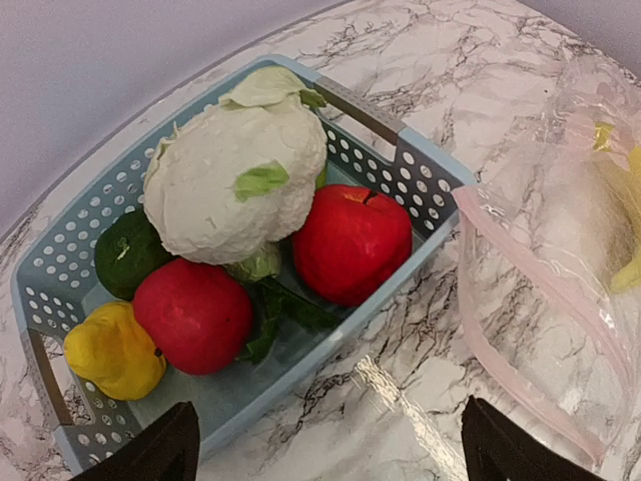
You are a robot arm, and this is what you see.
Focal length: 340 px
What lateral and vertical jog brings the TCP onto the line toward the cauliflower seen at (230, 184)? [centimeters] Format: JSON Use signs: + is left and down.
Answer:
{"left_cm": 4, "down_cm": -5}
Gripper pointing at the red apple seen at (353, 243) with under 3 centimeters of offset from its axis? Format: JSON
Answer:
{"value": true}
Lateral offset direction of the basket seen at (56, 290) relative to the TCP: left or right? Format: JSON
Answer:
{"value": "left"}
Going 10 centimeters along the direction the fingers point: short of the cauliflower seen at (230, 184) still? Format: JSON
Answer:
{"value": false}
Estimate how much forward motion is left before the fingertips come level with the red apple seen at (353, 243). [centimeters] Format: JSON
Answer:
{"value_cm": 10}
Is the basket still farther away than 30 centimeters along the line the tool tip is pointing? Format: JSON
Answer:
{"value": false}
